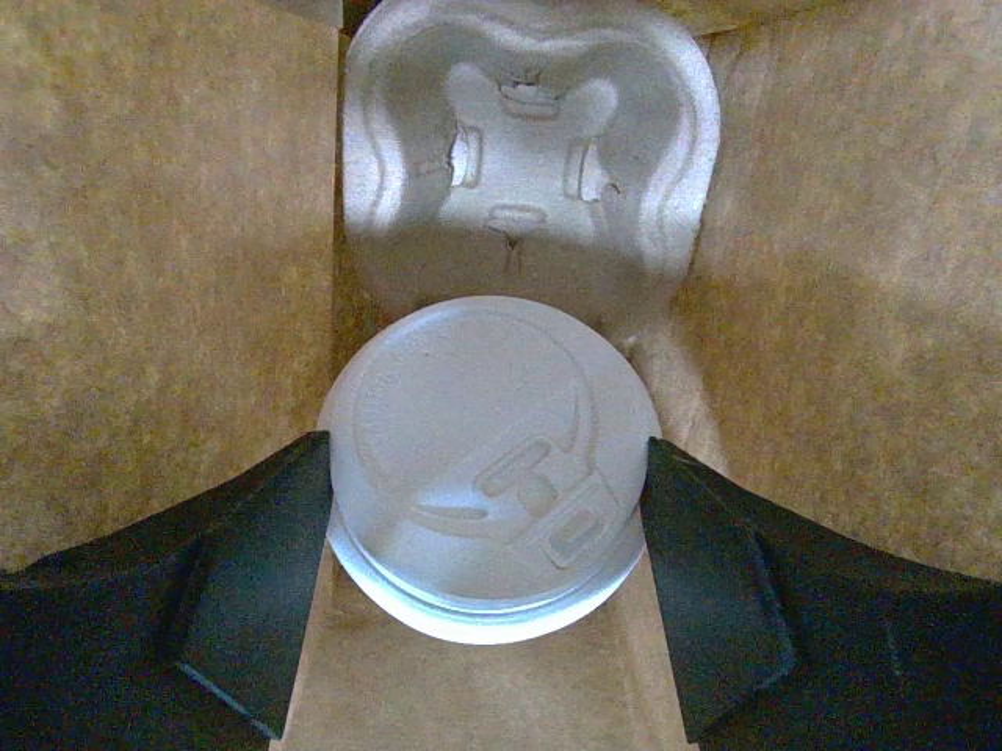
**How wide must the gripper open to fit around the white lid @ (489, 423), in centimetres? Tell me briefly.**
A gripper closing on the white lid @ (489, 423) needs an opening of about 6.8 cm.

**Where along the depth axis is the white lid @ (489, 423), counting from the camera, in centimetres? Tell me briefly.**
The distance between the lens and the white lid @ (489, 423) is 13.6 cm.

